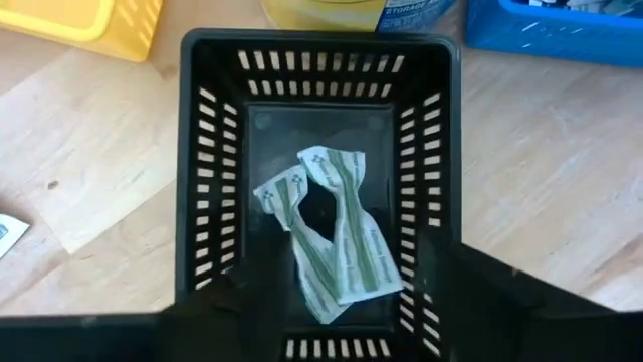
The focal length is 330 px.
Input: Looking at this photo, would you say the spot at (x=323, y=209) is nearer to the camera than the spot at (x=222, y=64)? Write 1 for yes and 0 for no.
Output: 0
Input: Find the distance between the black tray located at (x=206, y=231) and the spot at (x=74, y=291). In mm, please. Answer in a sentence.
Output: The distance separating the black tray located at (x=206, y=231) and the spot at (x=74, y=291) is roughly 94 millimeters.
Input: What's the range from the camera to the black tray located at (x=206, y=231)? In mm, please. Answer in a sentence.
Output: The picture puts the black tray located at (x=206, y=231) at a depth of 139 millimeters.
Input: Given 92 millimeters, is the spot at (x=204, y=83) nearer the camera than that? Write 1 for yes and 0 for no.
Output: 0
